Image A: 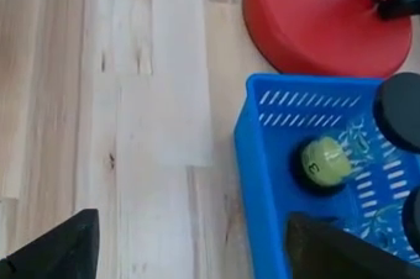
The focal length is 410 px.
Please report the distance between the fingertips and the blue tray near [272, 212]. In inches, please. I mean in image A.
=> Estimated at 5.1 inches.
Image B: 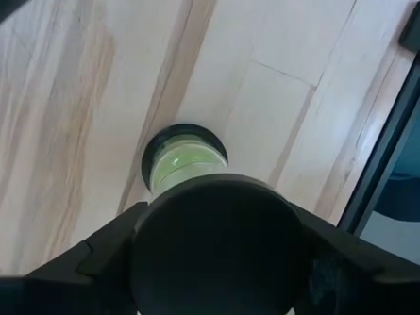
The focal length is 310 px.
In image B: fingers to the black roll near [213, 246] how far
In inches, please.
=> About 1.3 inches.
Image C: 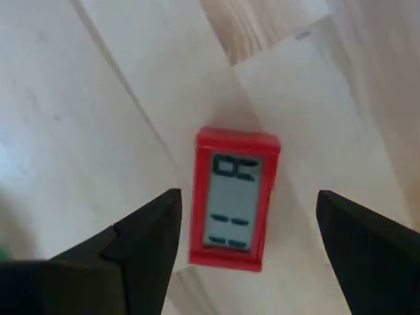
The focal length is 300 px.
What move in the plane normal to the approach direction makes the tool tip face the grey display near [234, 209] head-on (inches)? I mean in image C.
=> 0.2 inches to the left and 0.6 inches down, then it's aligned.
